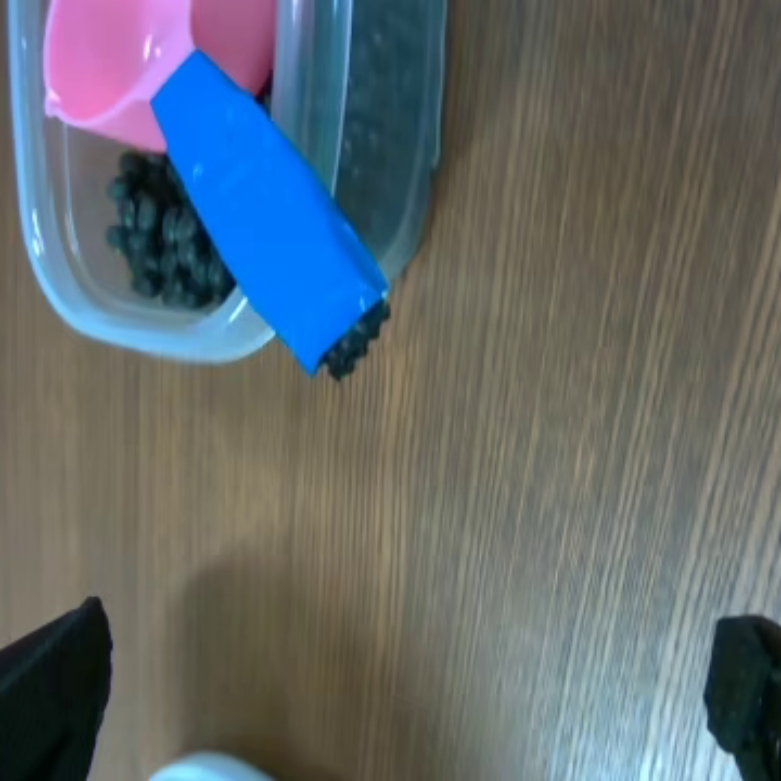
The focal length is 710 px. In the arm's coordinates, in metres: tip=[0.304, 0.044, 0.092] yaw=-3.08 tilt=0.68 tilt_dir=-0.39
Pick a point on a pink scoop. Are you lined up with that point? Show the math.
Pink scoop: pixel (116, 44)
Spot straight below the gripper: (664, 479)
Offset right in the image: about -0.131 m
Offset up in the image: about 0.110 m
Image right, in the arm's axes = (cos(yaw), sin(yaw)) = (cos(-3.08), sin(-3.08)) = (-0.998, -0.062)
Image up, in the arm's axes = (-sin(yaw), cos(yaw)) = (0.062, -0.998)
Move = offset right * image right + offset up * image up = -0.131 * (-0.998, -0.062) + 0.110 * (0.062, -0.998) = (0.138, -0.102) m
Goal = tip + move = (0.304, 0.044) + (0.138, -0.102) = (0.442, -0.058) m
Distance to move = sqrt(0.138^2 + (-0.102)^2) = 0.172 m
Lined up (within 0.02 m)? 0.172 >= 0.02, so no
